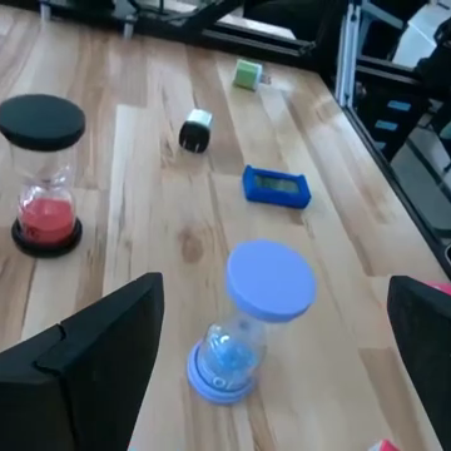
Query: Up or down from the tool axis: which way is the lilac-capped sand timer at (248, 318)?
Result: Down.
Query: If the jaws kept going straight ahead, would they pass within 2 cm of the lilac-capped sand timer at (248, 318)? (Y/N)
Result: N.
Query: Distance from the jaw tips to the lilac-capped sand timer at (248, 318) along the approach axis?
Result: 67 mm forward.
